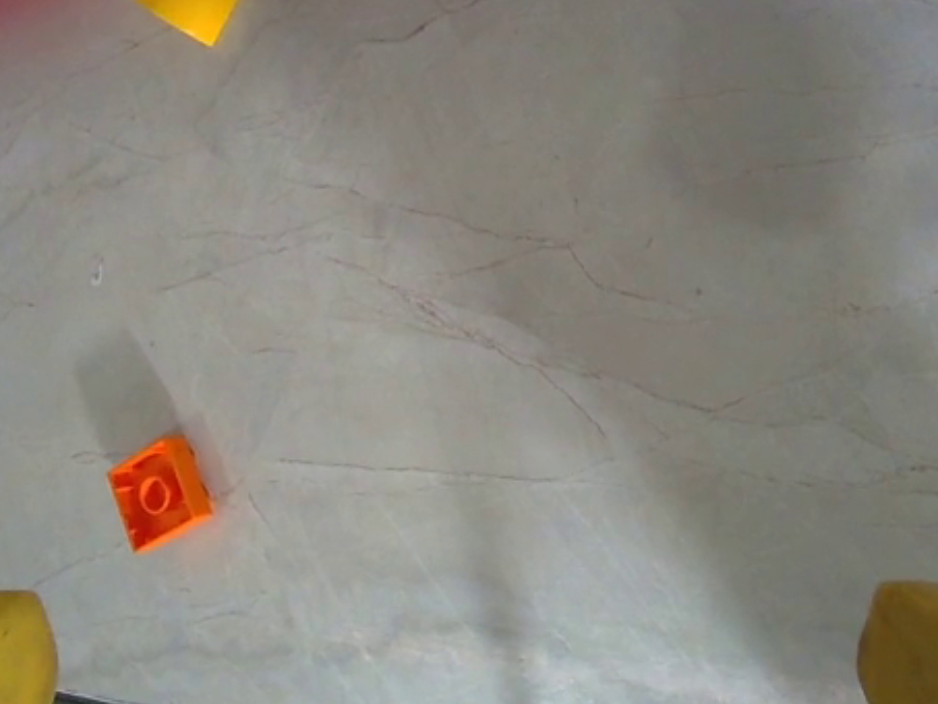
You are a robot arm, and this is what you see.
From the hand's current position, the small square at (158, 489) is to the left.
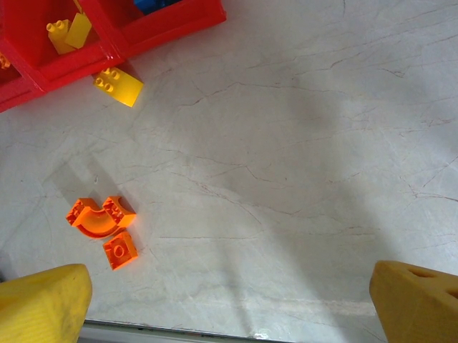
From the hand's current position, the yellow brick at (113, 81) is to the left.
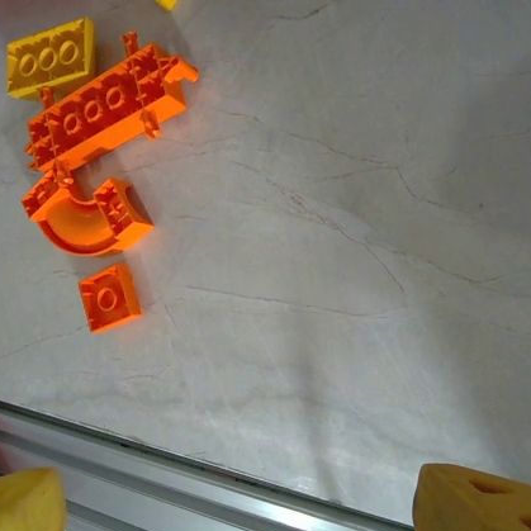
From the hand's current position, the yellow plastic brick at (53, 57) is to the left.
